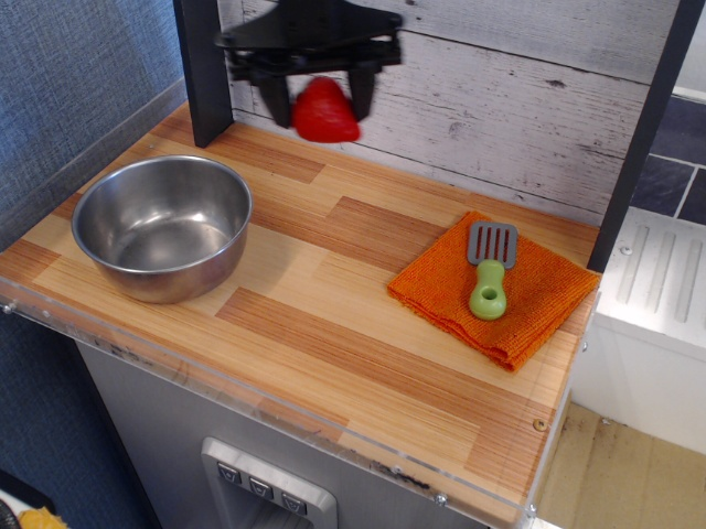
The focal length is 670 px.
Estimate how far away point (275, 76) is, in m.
0.379
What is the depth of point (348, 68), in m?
0.383
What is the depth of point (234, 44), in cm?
36.8
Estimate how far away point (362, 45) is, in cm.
37.6
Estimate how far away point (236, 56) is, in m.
0.380
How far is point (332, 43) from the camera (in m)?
0.364
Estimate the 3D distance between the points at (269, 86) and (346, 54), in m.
0.048
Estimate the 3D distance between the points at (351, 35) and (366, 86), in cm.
3.4
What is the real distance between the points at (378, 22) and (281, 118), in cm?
8.4
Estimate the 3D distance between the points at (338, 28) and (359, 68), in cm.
2.5
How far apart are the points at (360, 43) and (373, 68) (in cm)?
1.6
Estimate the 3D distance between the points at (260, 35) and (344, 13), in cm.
4.8
